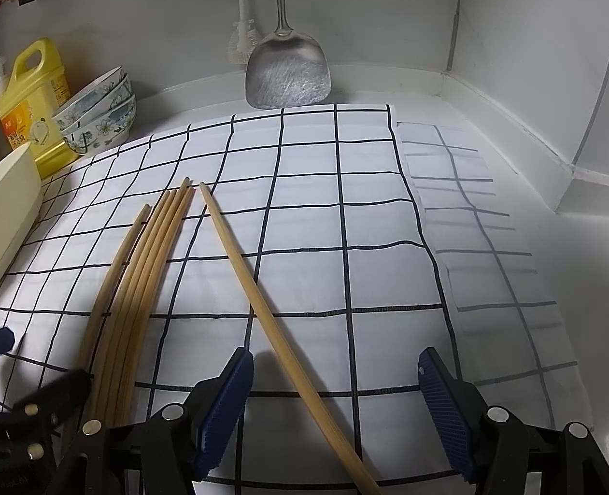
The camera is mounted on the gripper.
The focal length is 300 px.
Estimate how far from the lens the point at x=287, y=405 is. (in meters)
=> 0.108m
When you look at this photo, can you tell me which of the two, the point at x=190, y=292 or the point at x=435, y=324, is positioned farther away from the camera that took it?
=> The point at x=190, y=292
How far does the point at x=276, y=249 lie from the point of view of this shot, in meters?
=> 0.167m
